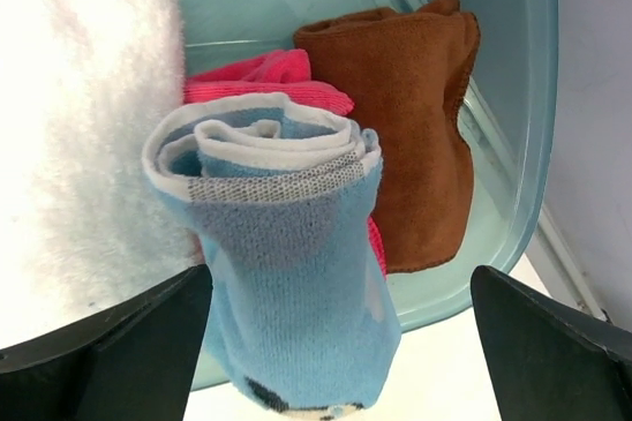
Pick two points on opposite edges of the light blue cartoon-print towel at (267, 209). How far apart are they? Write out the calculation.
Physical size ~ 13.2 cm
Endpoints: (255, 93), (289, 410)
Size in the image = sqrt((289 - 255)**2 + (410 - 93)**2) = 319 px
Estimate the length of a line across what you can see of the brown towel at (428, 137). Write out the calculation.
Physical size ~ 14.8 cm
Endpoints: (376, 9), (466, 227)
Size in the image = sqrt((466 - 376)**2 + (227 - 9)**2) = 236 px
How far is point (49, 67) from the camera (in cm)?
16.2
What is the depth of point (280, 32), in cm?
28.2
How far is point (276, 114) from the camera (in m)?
0.169
